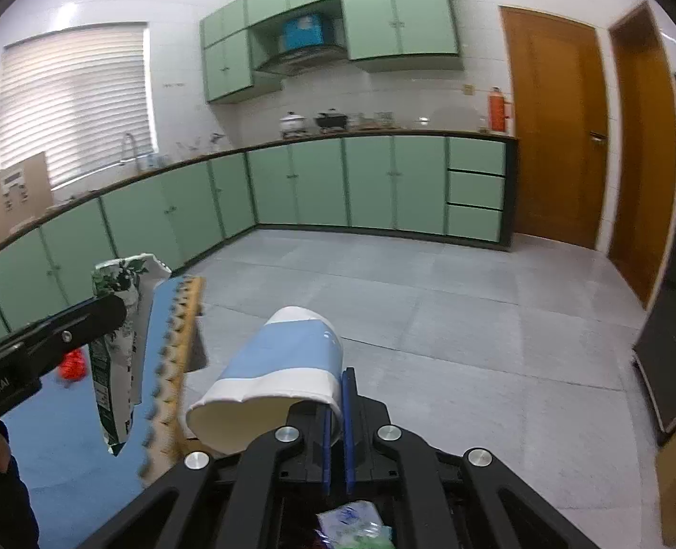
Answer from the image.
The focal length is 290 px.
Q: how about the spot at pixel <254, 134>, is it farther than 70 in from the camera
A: Yes.
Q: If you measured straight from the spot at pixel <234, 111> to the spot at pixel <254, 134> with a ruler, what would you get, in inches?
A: Roughly 15.5 in.
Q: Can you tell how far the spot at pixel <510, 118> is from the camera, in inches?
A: That's 68.8 in.
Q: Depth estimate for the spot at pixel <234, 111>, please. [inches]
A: I'd estimate 107.9 in.
